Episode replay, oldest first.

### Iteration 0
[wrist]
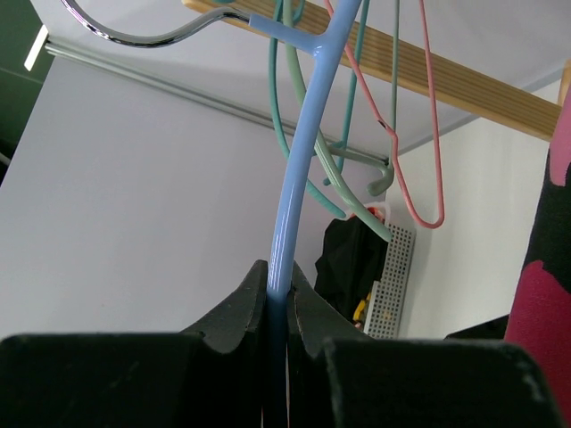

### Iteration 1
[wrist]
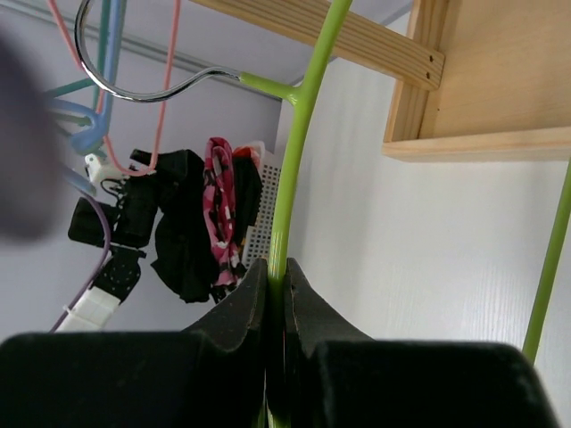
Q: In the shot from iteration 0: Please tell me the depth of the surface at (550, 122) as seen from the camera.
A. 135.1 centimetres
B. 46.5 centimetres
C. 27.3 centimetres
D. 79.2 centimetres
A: B. 46.5 centimetres
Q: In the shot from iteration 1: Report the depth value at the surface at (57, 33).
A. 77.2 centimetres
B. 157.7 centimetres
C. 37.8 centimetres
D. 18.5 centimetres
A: A. 77.2 centimetres
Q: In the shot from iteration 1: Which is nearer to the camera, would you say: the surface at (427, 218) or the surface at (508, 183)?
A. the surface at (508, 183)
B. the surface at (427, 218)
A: A. the surface at (508, 183)
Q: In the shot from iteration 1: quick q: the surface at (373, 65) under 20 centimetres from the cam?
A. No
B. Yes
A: A. No
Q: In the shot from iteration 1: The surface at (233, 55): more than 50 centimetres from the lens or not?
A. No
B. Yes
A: B. Yes
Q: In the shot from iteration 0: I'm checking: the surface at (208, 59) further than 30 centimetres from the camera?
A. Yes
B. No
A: A. Yes
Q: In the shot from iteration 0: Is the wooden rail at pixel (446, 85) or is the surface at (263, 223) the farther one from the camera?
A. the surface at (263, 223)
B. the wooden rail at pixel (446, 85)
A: A. the surface at (263, 223)
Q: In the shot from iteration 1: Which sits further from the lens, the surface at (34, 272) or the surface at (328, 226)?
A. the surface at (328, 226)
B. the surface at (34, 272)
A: B. the surface at (34, 272)
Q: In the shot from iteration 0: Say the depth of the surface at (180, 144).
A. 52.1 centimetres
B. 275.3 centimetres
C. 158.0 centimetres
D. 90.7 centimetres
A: D. 90.7 centimetres
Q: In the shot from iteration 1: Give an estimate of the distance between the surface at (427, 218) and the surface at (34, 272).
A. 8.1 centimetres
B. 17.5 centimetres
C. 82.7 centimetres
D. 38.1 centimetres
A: C. 82.7 centimetres
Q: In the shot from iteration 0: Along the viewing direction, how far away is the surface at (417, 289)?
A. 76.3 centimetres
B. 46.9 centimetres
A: A. 76.3 centimetres
